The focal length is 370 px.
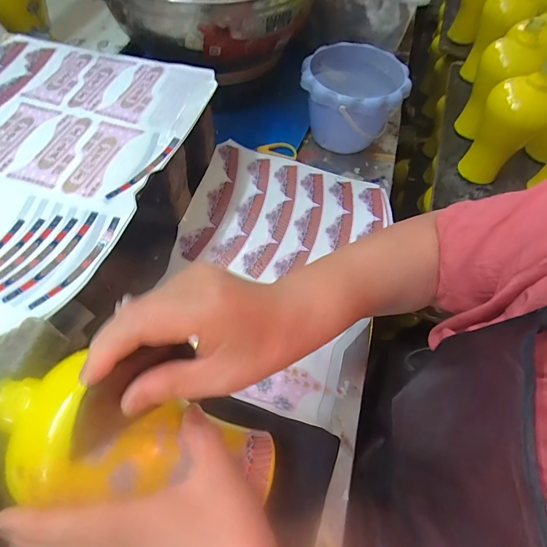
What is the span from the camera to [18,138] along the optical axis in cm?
41.3

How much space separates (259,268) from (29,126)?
12.30 inches

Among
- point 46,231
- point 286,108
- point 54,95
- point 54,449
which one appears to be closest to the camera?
point 54,449

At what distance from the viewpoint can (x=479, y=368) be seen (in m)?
0.24

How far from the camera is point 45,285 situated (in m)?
0.32

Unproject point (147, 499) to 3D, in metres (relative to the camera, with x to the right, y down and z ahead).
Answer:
(-0.076, 0.136, 0.224)

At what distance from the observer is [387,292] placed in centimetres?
30.0

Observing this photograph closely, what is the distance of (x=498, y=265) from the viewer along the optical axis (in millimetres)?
281

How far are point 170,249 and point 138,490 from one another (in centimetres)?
32.5

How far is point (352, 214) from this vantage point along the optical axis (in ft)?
1.82

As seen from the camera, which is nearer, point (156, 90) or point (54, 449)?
point (54, 449)

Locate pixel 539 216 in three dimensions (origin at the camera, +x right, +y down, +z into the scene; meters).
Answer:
(0.179, -0.038, 0.250)

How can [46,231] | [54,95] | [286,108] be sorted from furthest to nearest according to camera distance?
[286,108], [54,95], [46,231]

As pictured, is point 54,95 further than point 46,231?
Yes

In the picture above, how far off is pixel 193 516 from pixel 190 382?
85mm

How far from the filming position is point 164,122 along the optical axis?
0.43m

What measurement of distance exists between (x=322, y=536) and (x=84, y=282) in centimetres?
31.4

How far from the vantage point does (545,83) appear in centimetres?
56.6

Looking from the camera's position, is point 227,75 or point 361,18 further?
point 361,18

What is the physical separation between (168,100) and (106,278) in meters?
0.23

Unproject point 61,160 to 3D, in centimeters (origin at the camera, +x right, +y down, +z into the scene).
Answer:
(-22.5, -11.9, 39.5)

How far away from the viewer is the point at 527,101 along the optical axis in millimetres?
575

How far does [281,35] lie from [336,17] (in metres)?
0.28
